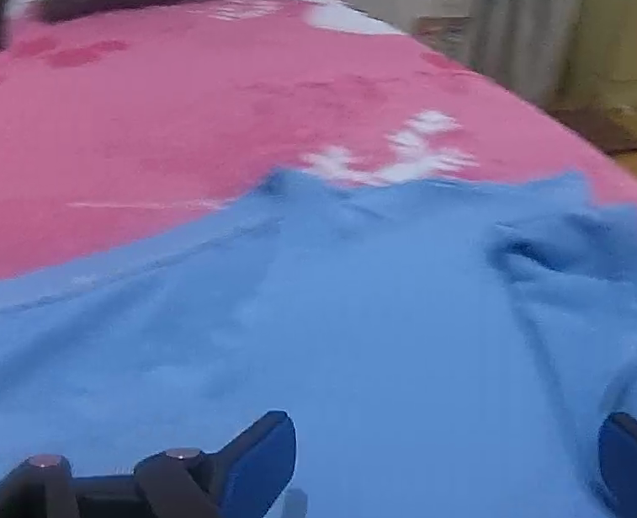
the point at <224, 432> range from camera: 7.7 inches
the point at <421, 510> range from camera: 6.7 inches
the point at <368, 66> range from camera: 18.3 inches
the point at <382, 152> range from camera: 13.7 inches
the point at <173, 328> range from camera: 9.2 inches
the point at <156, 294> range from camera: 9.7 inches
